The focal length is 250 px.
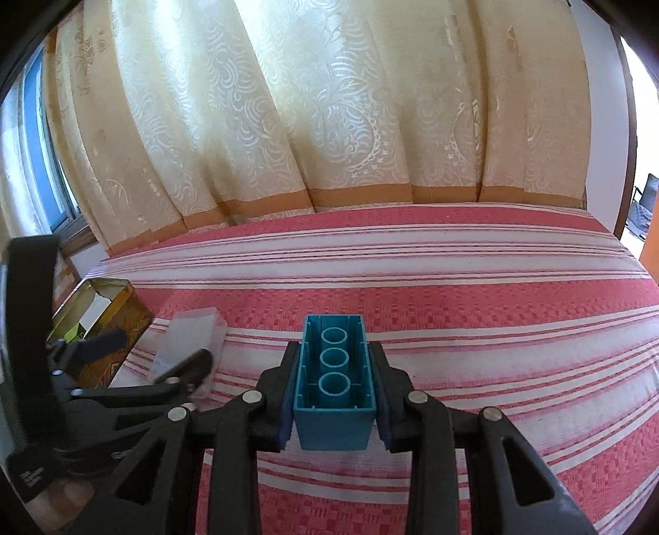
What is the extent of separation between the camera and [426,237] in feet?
0.903

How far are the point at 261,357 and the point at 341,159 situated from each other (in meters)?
0.277

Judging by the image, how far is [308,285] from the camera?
242mm

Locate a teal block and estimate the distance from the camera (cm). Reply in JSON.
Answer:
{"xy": [335, 420], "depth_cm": 8.6}

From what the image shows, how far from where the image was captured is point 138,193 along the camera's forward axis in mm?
359

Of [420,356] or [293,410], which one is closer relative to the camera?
[293,410]

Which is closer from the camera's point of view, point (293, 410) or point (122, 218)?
point (293, 410)

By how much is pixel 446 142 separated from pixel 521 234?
0.160m

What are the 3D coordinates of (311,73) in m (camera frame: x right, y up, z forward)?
(-0.027, 0.267, 0.239)

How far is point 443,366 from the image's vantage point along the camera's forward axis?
0.151 meters

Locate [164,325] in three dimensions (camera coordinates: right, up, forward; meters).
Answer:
(-0.185, -0.046, 0.231)

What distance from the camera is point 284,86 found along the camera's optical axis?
0.854 ft

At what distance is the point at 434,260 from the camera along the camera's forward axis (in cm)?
24.0

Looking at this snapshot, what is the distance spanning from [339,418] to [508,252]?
255 mm

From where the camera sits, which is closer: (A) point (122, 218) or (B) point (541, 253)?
(B) point (541, 253)

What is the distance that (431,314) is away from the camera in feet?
0.615

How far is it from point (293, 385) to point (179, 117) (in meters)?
0.436

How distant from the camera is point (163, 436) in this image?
5.2 centimetres
